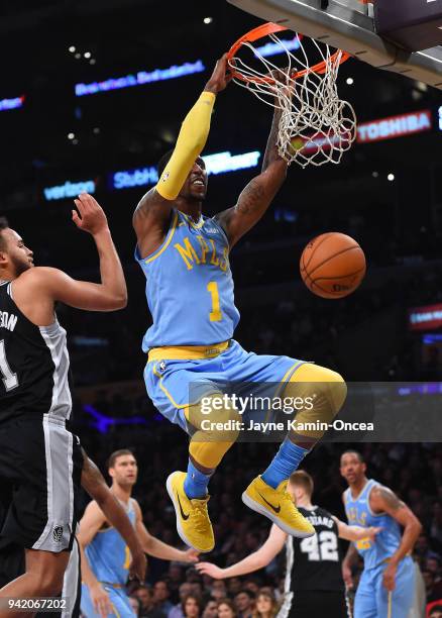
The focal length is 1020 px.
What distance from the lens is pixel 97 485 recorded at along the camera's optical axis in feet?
17.5

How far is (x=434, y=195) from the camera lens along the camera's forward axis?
20797 mm

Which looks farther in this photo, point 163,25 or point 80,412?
point 163,25

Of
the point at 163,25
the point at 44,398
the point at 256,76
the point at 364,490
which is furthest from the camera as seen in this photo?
the point at 163,25

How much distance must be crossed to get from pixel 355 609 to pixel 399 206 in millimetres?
14285

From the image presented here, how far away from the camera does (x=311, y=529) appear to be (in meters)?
5.00

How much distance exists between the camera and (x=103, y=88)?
68.1 feet

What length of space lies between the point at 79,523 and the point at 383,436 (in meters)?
8.37

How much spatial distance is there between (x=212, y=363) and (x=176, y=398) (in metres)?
0.26

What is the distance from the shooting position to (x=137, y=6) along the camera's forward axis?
20375 millimetres

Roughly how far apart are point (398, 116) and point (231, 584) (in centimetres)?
1096

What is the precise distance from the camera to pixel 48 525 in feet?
14.0

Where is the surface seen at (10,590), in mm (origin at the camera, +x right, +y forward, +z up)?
(-870, 4203, -1162)

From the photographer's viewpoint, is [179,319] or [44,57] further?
[44,57]

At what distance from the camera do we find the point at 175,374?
4914 mm

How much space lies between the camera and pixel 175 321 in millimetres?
4988

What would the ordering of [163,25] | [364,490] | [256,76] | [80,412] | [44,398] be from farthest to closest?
[163,25]
[80,412]
[364,490]
[256,76]
[44,398]

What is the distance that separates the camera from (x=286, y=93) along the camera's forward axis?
5.28 meters

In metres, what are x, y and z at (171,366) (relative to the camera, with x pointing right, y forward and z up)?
(-0.24, 4.95, -0.28)

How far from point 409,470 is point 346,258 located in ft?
28.2

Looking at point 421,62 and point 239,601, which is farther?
point 239,601

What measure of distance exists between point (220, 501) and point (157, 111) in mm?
9657

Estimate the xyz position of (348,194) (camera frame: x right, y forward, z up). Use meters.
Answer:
(2.98, 23.72, 2.67)
